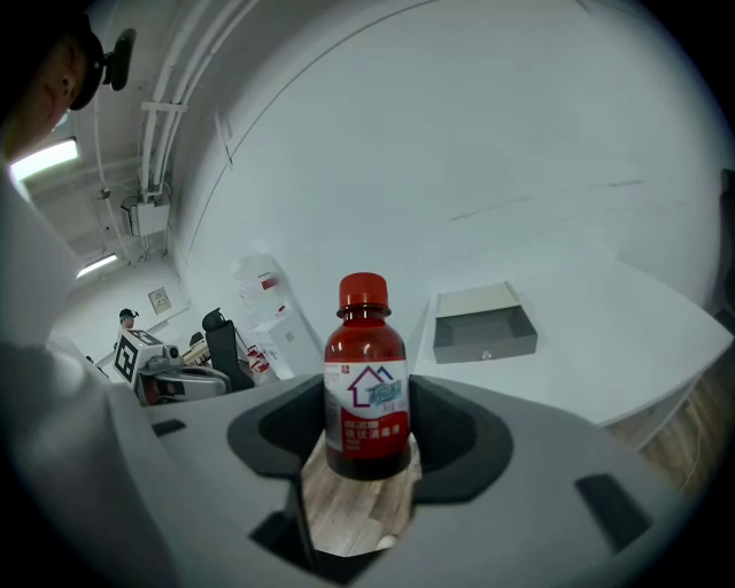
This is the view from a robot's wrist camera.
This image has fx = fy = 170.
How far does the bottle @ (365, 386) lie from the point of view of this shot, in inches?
2.9 inches.
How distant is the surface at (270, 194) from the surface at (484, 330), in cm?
121.3 centimetres.
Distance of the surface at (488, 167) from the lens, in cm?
44.3 centimetres.
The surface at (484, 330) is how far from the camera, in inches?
16.2 inches.
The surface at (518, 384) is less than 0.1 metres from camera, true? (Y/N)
N.
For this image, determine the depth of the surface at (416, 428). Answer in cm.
7.7 centimetres.
